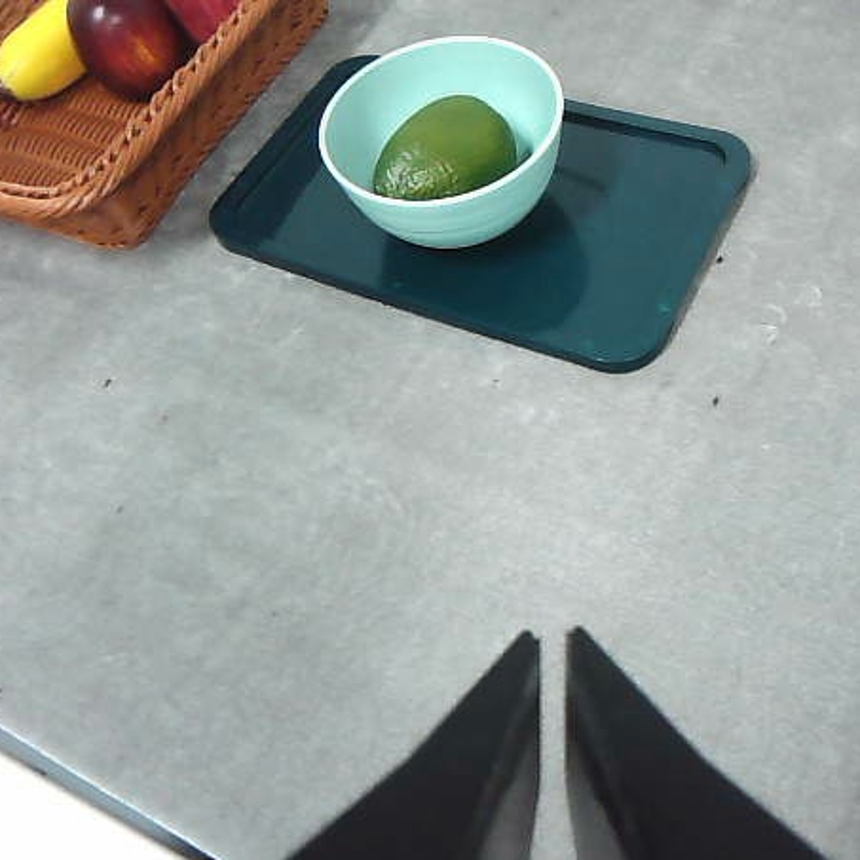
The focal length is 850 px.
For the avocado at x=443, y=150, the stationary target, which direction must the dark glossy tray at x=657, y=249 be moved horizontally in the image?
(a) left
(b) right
a
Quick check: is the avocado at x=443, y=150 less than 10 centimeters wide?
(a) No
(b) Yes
b
